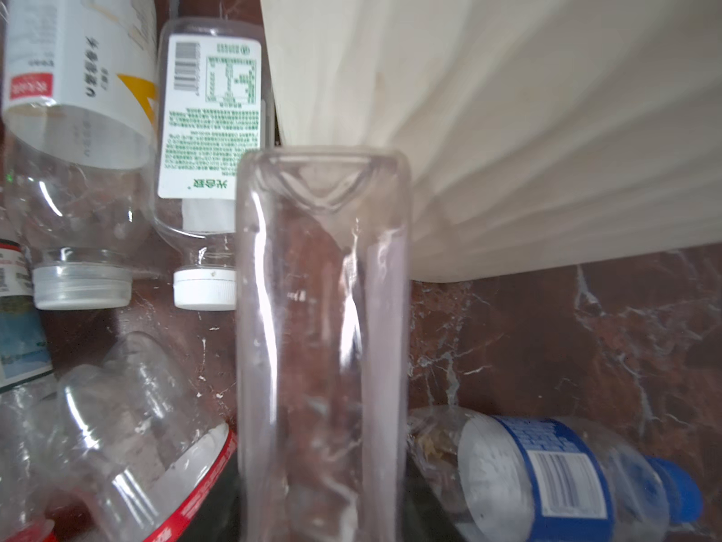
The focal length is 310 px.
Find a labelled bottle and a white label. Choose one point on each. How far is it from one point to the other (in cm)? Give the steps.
Labelled bottle: at (79, 89), depth ≈ 14.2 cm
White label: at (211, 114), depth ≈ 17.2 cm
Offset in the image plane ≈ 5.1 cm
Depth offset = 17.2 - 14.2 = 3.0 cm
Straight-line distance = √(offset in the image plane² + depth offset²) = √(5.1² + 3.0²) = 5.9 cm
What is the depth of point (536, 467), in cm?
14.2
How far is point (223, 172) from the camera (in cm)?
16.6
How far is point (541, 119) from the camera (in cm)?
5.4
